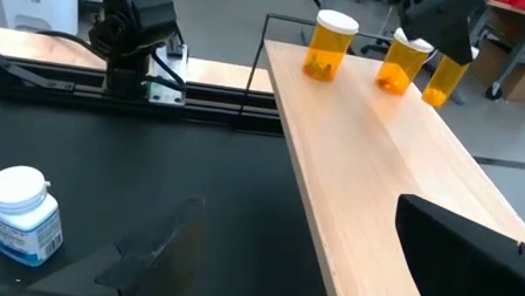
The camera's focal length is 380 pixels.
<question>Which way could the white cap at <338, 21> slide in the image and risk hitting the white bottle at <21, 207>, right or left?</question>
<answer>left</answer>
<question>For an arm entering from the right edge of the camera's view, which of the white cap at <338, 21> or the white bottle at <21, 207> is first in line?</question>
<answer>the white cap</answer>
